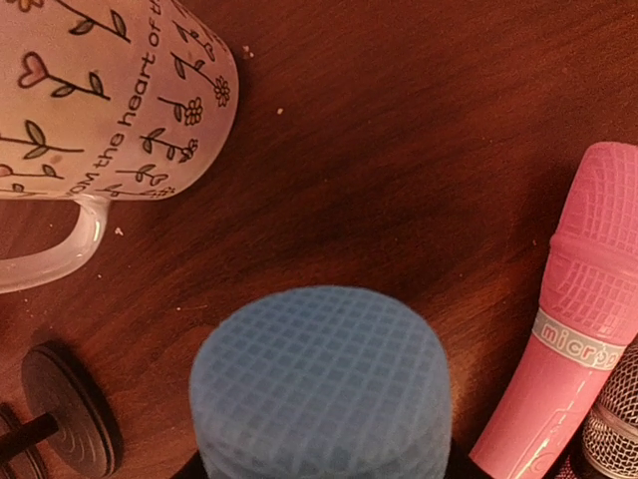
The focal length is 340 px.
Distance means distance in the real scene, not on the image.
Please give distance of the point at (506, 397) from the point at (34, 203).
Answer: around 0.299 m
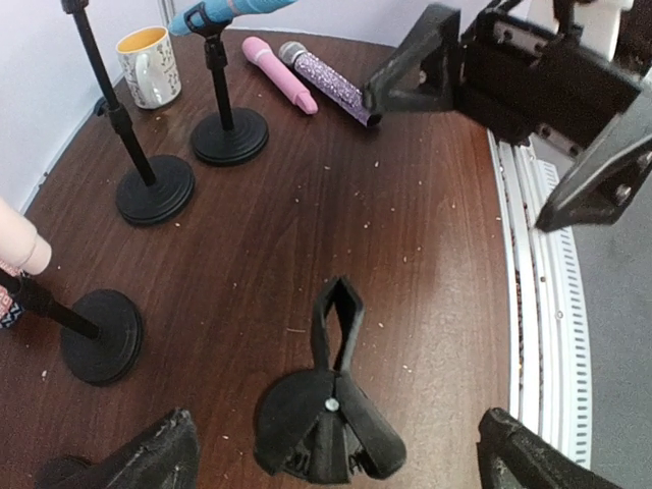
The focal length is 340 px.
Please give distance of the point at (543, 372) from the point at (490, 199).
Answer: around 0.245 m
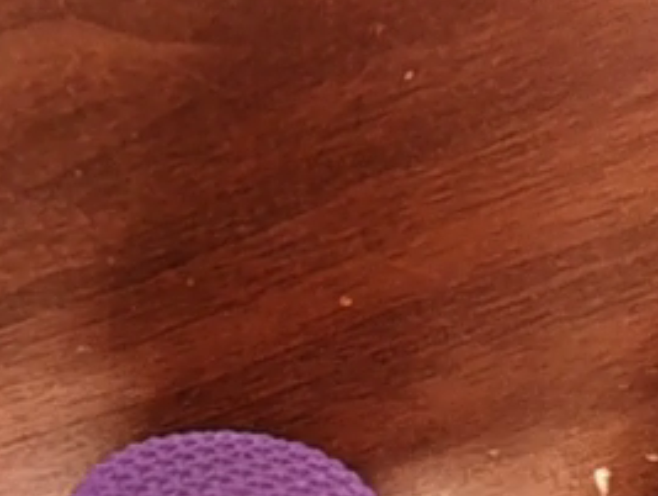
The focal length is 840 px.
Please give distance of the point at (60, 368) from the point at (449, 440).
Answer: around 0.059 m
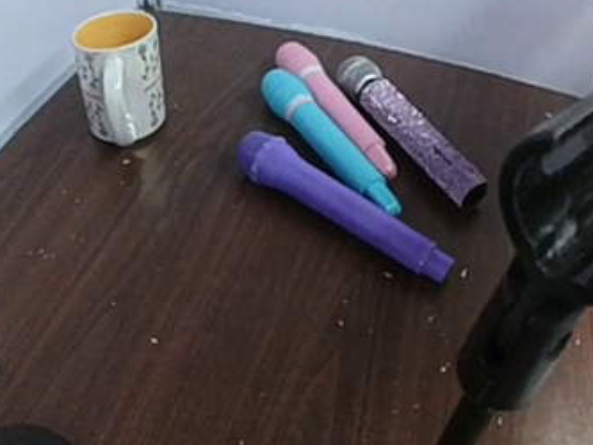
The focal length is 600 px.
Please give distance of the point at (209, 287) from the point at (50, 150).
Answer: around 0.272 m
